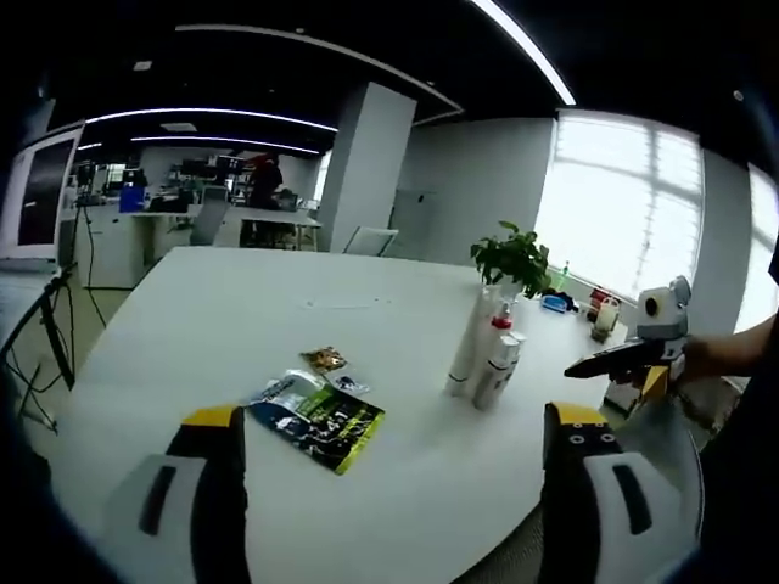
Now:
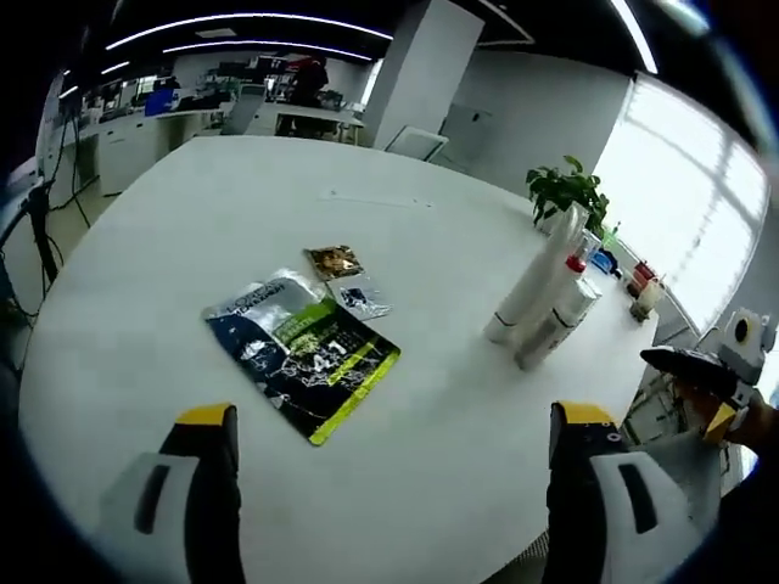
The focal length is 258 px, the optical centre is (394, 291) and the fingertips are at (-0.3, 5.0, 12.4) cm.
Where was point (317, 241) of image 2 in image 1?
[307, 345]
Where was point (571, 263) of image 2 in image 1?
[498, 323]
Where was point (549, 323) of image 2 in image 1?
[487, 371]
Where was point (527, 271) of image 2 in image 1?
[463, 338]
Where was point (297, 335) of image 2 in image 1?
[313, 410]
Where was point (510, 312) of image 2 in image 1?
[459, 370]
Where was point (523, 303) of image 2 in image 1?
[467, 362]
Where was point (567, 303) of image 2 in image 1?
[499, 353]
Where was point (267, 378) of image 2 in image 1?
[298, 439]
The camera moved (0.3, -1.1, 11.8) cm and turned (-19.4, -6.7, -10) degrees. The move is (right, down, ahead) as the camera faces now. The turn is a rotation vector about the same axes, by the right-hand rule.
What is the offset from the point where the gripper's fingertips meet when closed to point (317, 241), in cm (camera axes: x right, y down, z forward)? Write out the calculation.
Match in image 1: (307, 345)
Lens distortion: too large to triangulate
Depth by eye ≈ 33.7 cm
Right of the camera ≈ -10.7 cm
Down from the camera ≈ -6.8 cm
Offset = (right, down, depth) − fingertips = (-10.7, -6.8, 33.7) − (-0.3, 5.0, 12.4) = (-10.4, -11.8, 21.3) cm
Between the fingers? no
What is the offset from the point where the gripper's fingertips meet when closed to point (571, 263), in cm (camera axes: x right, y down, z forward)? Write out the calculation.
Match in image 1: (498, 323)
Lens distortion: too large to triangulate
Depth by eye ≈ 24.9 cm
Right of the camera ≈ 20.7 cm
Down from the camera ≈ -3.3 cm
Offset = (right, down, depth) − fingertips = (20.7, -3.3, 24.9) − (-0.3, 5.0, 12.4) = (21.0, -8.3, 12.5) cm
Between the fingers? no
